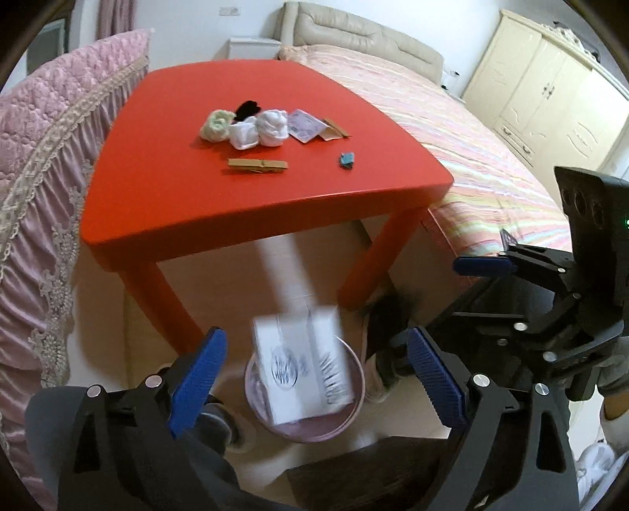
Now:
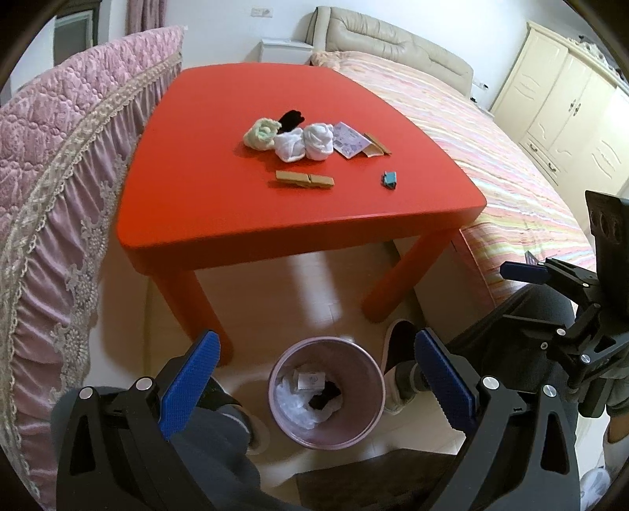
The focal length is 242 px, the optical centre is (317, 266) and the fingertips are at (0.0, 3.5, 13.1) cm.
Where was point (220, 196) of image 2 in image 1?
[175, 187]
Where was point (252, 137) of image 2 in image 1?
[208, 129]
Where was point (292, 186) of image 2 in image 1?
[245, 172]
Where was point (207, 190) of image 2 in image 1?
[164, 183]
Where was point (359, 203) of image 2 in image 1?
[314, 184]
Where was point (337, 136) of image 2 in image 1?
[293, 123]
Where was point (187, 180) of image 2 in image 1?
[145, 175]
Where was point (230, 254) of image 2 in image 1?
[185, 242]
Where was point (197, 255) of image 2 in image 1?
[156, 246]
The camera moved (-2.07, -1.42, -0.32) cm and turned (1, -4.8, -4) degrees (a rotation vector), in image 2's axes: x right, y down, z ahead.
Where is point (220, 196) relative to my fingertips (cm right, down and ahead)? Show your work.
Same point in image 1: (175, 187)
Lens distortion: too large to triangulate
Depth: about 20.6 cm
Right of the camera: about -9.0 cm
Down from the camera: about -6.5 cm
Offset = (right, down, depth) - fingertips = (-9.0, -6.5, 20.6) - (0.0, 3.5, 13.1) = (-9.0, -10.0, 7.5) cm
If I closed now, would that point be between the fingertips? no
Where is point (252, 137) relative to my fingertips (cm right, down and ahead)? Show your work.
Same point in image 1: (208, 129)
Lens distortion: too large to triangulate
Depth: about 23.6 cm
Right of the camera: about -7.2 cm
Down from the camera: about -14.4 cm
Offset = (right, down, depth) - fingertips = (-7.2, -14.4, 23.6) - (0.0, 3.5, 13.1) = (-7.2, -17.9, 10.5) cm
If I closed now, would that point be between the fingertips? no
